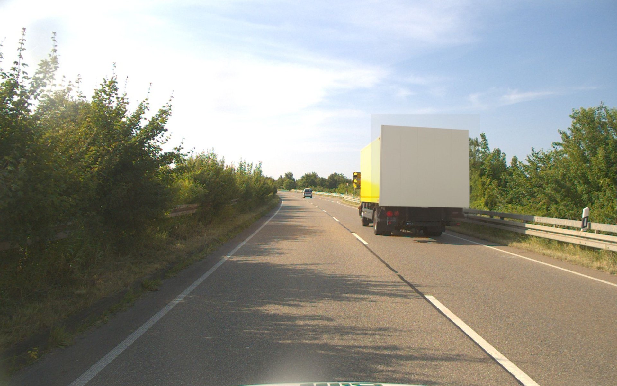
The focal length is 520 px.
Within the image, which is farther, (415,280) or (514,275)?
(514,275)

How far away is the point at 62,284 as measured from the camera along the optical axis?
7.11 meters

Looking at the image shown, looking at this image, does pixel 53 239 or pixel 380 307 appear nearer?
pixel 53 239

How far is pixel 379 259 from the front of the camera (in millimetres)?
11911

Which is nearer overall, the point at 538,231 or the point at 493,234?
the point at 538,231

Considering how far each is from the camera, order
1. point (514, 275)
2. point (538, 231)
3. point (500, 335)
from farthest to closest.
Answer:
point (538, 231) > point (514, 275) > point (500, 335)

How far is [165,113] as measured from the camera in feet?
31.7

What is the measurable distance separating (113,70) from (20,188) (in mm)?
5127

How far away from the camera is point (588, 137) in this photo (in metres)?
19.5

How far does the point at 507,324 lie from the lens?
20.5 feet

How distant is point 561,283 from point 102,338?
7.64 m

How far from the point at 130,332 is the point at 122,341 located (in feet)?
1.10

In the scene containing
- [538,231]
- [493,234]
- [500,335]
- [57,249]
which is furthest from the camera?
[493,234]

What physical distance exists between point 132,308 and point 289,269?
3962 mm

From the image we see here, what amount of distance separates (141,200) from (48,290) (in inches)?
121

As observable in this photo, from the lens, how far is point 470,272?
33.3 ft

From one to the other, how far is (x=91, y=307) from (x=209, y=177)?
497 inches

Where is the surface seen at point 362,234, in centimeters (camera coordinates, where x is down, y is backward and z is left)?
(155, -1910, -182)

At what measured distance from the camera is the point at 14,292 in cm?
611

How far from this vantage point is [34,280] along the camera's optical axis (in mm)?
6320

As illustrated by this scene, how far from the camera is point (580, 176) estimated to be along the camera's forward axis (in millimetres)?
19154

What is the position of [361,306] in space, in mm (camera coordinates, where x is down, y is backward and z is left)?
(1510, -7070, -650)

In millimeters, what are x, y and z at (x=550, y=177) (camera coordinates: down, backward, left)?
(-550, -24165, -11038)
